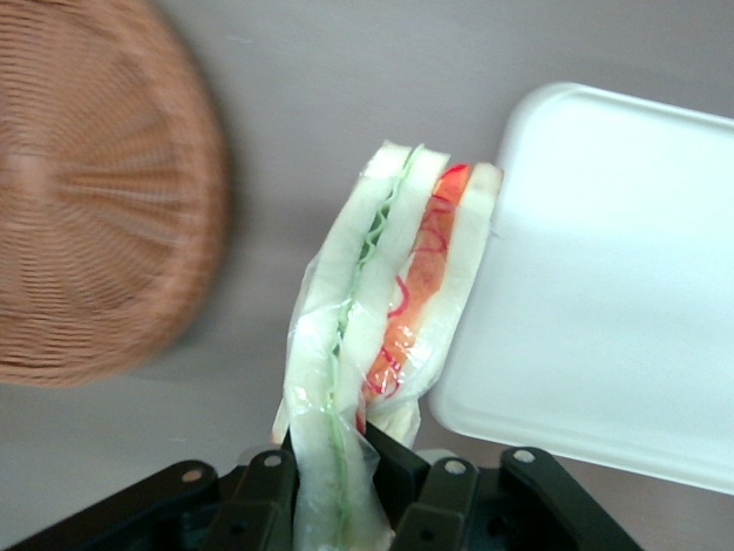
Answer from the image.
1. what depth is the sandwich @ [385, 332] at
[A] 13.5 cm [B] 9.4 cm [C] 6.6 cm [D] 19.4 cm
A
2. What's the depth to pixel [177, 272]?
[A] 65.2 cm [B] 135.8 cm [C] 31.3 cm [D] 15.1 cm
C
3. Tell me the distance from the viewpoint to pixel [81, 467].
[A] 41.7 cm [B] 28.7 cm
A
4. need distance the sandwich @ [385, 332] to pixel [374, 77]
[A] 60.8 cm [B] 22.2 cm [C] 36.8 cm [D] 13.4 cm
B
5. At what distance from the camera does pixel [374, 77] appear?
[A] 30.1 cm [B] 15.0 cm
A
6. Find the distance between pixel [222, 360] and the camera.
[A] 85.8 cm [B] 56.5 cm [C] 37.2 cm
C
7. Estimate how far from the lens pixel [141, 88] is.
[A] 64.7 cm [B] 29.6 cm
B
